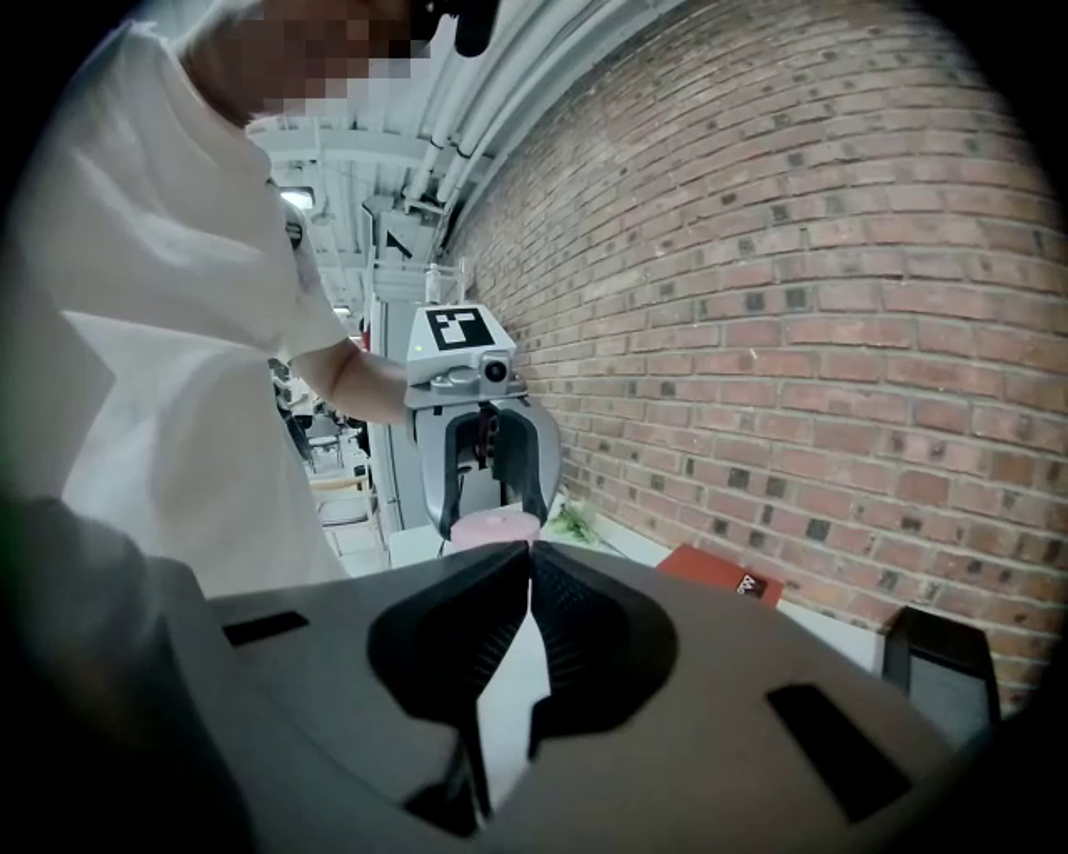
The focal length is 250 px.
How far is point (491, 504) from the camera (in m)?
1.252
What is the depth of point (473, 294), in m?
1.595
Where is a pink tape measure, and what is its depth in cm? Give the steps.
Pixel: (491, 527)
Endpoints: (451, 531), (538, 522)
Span in pixels = √((538 − 451)² + (531 − 522)²) = 87 px
Actual span ≈ 4.8 cm
Distance from the camera = focal length × actual span ÷ span in pixels = 250 × 4.8 ÷ 87 = 13.8 cm
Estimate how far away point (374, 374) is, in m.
0.309
